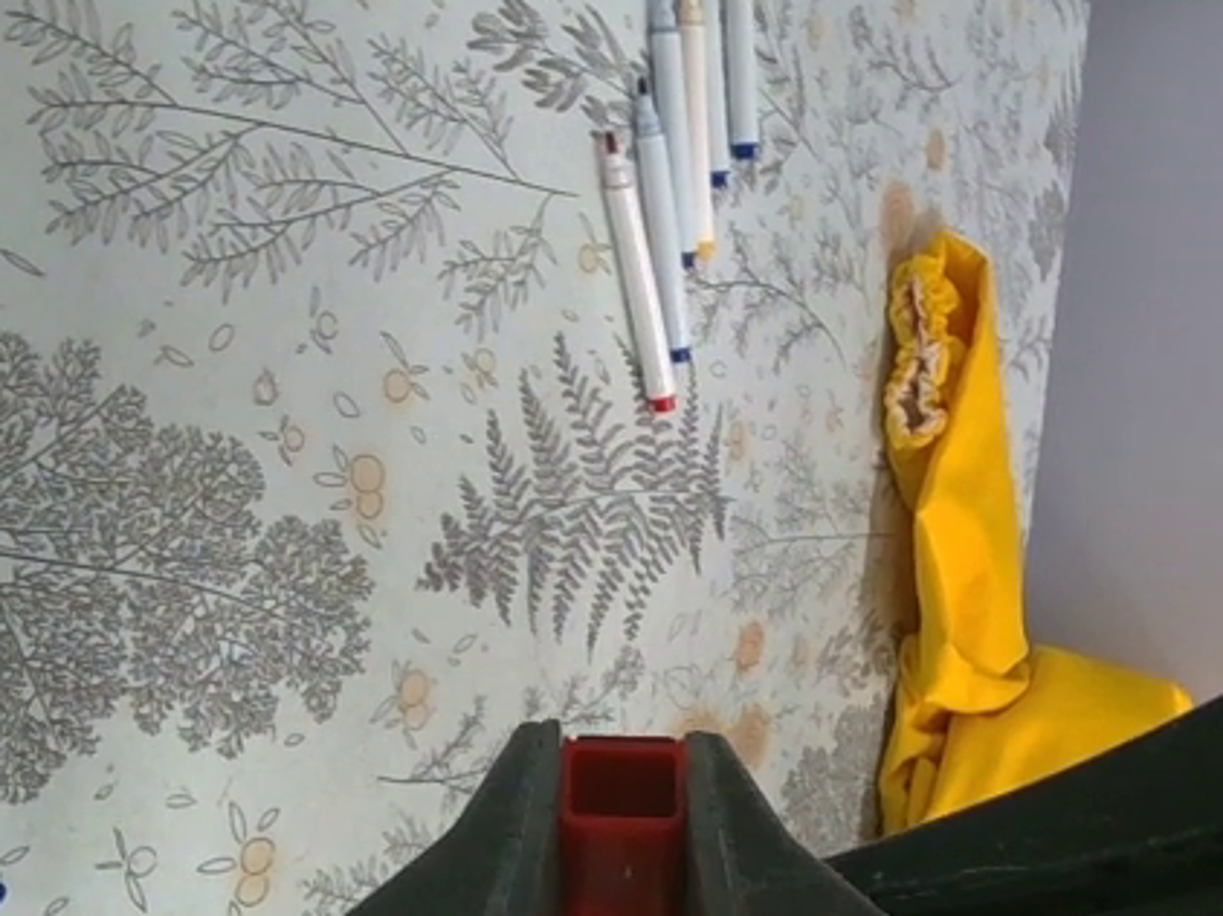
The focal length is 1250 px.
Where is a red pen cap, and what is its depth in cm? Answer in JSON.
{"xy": [624, 804], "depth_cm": 13.2}
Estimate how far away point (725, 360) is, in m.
0.45
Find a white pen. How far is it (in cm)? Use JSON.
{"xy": [659, 384], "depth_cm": 40.0}
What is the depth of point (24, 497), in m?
0.24
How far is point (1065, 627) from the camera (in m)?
0.81
